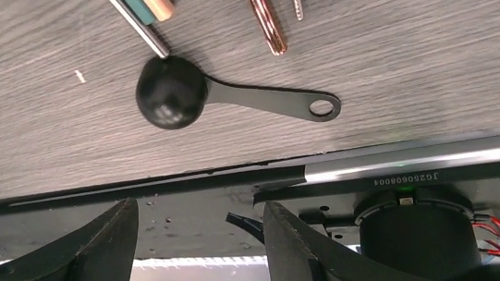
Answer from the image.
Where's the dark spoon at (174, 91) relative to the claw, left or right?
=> left
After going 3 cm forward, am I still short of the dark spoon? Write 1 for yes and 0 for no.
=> 1
